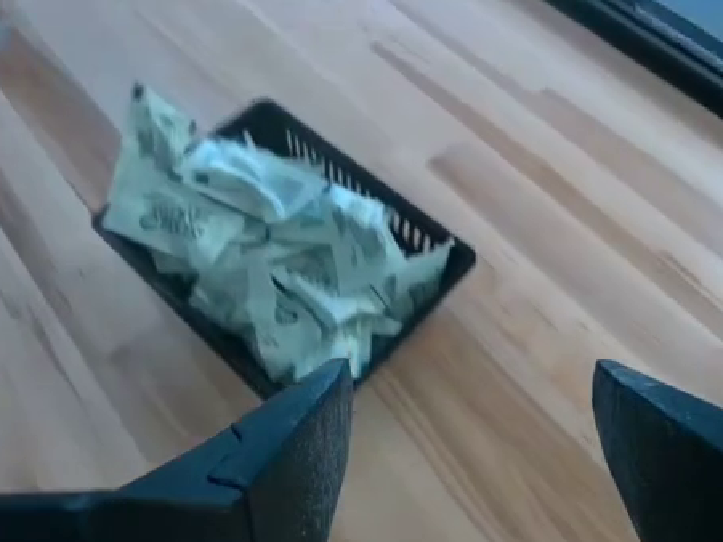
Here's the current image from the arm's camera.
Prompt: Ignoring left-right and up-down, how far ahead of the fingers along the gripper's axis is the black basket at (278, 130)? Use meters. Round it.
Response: Looks like 0.21 m.

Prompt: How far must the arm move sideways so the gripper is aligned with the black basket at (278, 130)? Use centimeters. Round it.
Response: About 10 cm left, I think.

